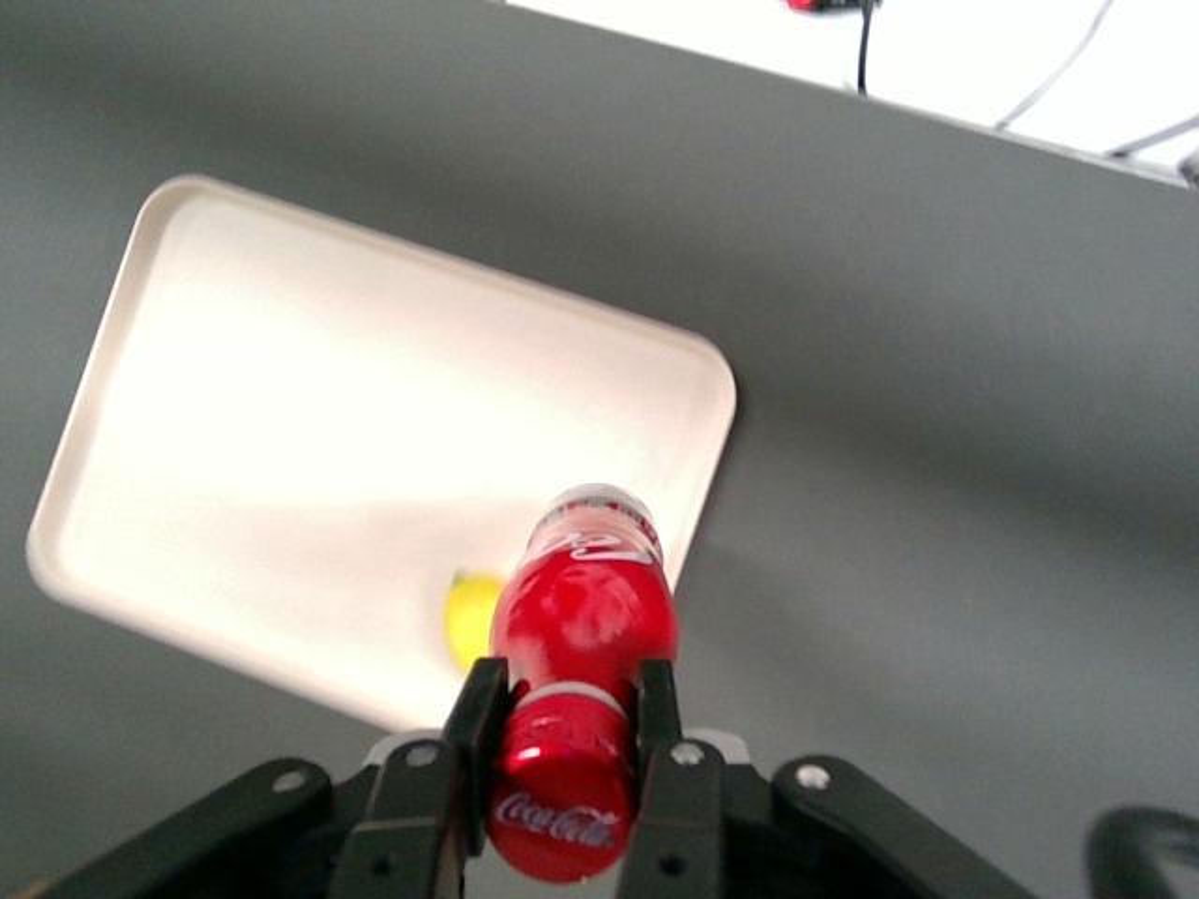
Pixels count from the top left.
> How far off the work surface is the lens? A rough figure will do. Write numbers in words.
forty-two centimetres
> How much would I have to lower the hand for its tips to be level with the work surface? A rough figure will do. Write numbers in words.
twenty-six centimetres
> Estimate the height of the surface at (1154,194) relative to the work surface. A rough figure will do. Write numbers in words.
zero centimetres
